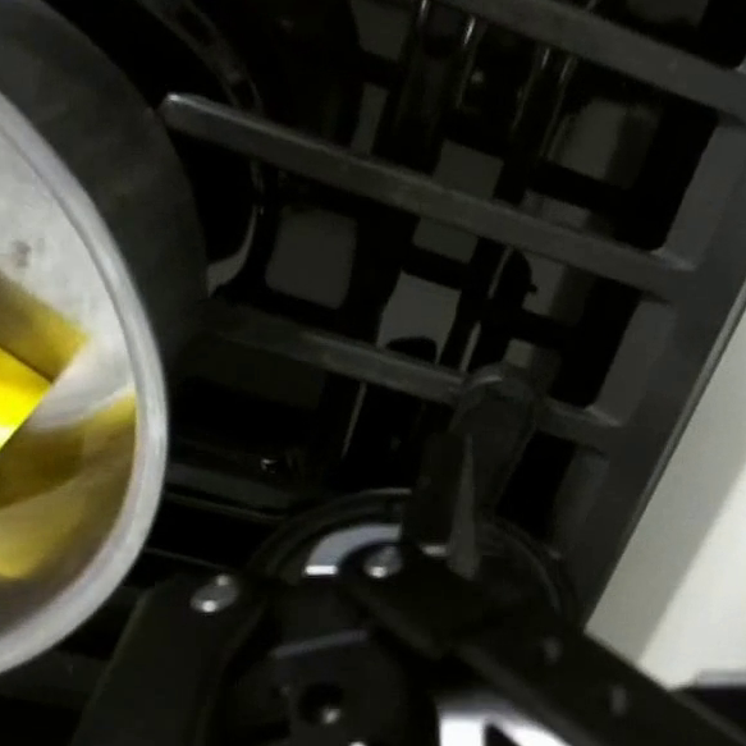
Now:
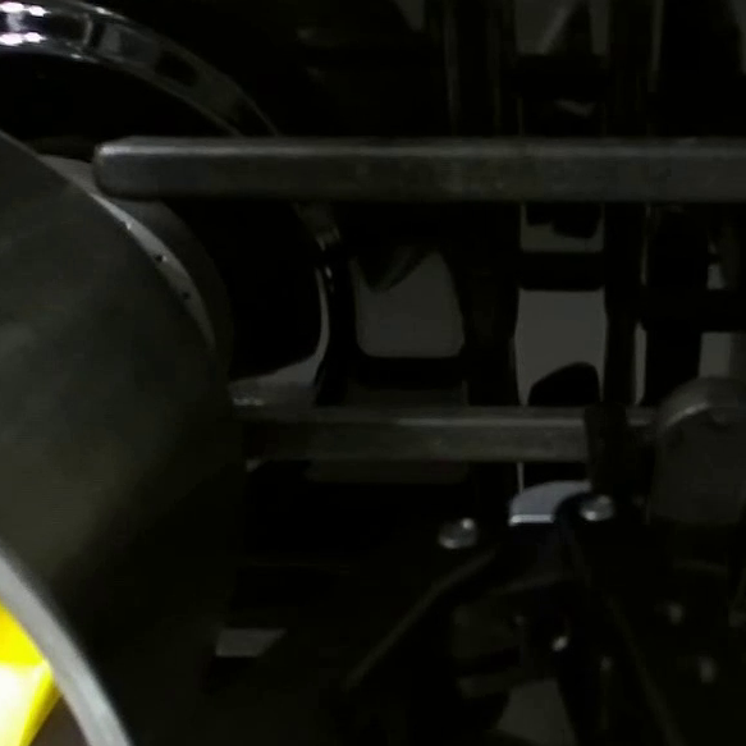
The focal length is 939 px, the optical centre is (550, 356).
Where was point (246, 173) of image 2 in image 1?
[270, 148]
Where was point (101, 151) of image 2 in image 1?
[170, 97]
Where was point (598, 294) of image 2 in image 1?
[456, 293]
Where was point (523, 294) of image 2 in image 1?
[403, 276]
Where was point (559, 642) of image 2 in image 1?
on the gripper
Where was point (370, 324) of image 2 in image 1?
[282, 264]
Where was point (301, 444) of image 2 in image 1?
[236, 332]
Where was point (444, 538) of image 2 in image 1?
on the gripper
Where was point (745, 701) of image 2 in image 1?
on the gripper
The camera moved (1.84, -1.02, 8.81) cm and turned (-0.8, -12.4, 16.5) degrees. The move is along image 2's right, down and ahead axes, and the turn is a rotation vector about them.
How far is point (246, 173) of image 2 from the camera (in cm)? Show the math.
Same point in image 1: (270, 148)
Lens distortion: small
With the camera's turn undone = (270, 148) rotated by (0.8, 12.4, -16.5) degrees = (431, 200)
Disparity in x = 431 - 246 = 185 px
Pixels from centre = 431 - 550 = -119 px
Depth = (focal length * move right - pixels from centre * move ahead) / disparity = (939 * 1.84 - (-119) * 8.81) / 185 = (1727.76 - (-1048.39)) / 185 = 2776.15 / 185 = 15.0 cm
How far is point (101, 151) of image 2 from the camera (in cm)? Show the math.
Same point in image 1: (170, 97)
Lens distortion: small
With the camera's turn undone = (170, 97) rotated by (0.8, 12.4, -16.5) degrees = (333, 184)
Disparity in x = 333 - 101 = 232 px
Pixels from centre = 333 - 550 = -217 px
Depth = (focal length * move right - pixels from centre * move ahead) / disparity = (939 * 1.84 - (-217) * 8.81) / 232 = (1727.76 - (-1911.77)) / 232 = 3639.53 / 232 = 15.7 cm
